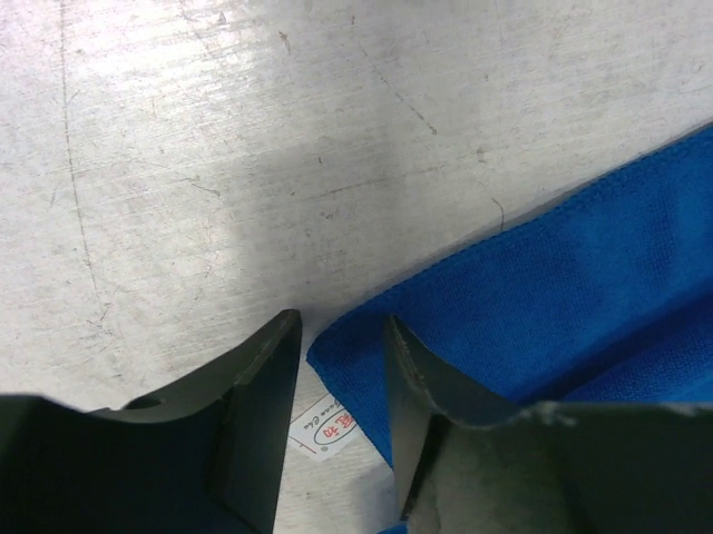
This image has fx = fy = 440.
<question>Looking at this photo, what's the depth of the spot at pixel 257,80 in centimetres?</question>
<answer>~12cm</answer>
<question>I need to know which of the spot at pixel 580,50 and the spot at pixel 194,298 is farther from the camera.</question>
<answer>the spot at pixel 194,298</answer>
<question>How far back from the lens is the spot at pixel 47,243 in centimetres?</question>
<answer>~13cm</answer>
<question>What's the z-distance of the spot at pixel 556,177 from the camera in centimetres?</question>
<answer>~14cm</answer>
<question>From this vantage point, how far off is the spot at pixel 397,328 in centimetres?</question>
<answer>~12cm</answer>
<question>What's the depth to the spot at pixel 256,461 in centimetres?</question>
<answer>~9cm</answer>
